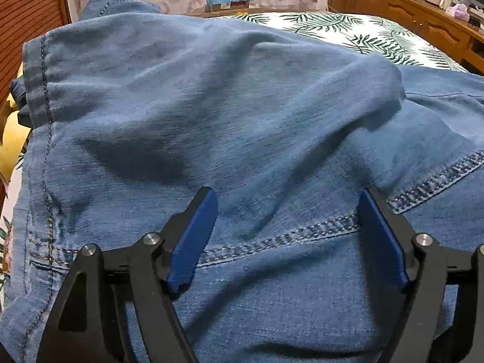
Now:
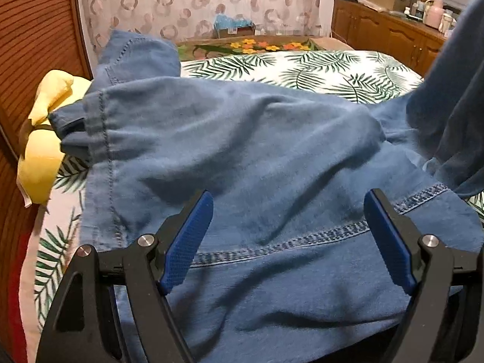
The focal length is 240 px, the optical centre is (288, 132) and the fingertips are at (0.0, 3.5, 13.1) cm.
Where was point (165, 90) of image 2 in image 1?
[123, 27]
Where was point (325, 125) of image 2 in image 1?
[334, 72]
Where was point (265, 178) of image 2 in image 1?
[251, 142]
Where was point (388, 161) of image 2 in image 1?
[417, 119]
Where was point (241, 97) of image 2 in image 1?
[221, 31]
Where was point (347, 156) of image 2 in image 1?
[364, 110]
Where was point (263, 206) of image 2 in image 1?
[247, 182]
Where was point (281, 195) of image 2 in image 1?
[274, 166]
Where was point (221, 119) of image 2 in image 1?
[190, 57]
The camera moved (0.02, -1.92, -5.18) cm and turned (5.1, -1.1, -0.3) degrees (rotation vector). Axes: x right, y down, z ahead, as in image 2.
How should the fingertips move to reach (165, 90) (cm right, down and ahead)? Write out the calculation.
In image 1: (123, 27)
Lens distortion: too large to triangulate
Estimated depth ≈ 16.6 cm
Right of the camera ≈ -9.5 cm
Down from the camera ≈ -3.3 cm
Offset = (right, down, depth) - fingertips = (-9.5, -3.3, 16.6) - (0.0, 3.5, 13.1) = (-9.5, -6.8, 3.5) cm
Is that point where the fingertips would close? no
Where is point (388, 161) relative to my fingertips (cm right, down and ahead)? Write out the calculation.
In image 1: (417, 119)
Lens distortion: too large to triangulate
Estimated depth ≈ 18.9 cm
Right of the camera ≈ 8.5 cm
Down from the camera ≈ 2.4 cm
Offset = (right, down, depth) - fingertips = (8.5, 2.4, 18.9) - (0.0, 3.5, 13.1) = (8.5, -1.1, 5.8) cm
Is that point where the fingertips would close? no
